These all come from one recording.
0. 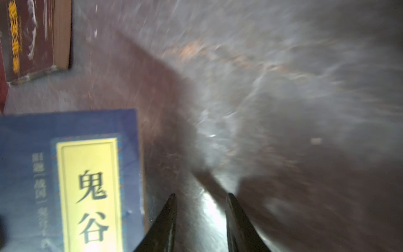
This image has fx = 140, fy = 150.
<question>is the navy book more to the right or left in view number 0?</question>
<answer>left</answer>
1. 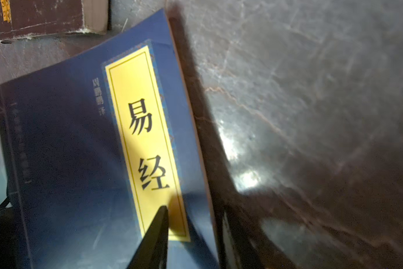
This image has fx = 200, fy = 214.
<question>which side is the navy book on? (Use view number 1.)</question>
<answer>left</answer>
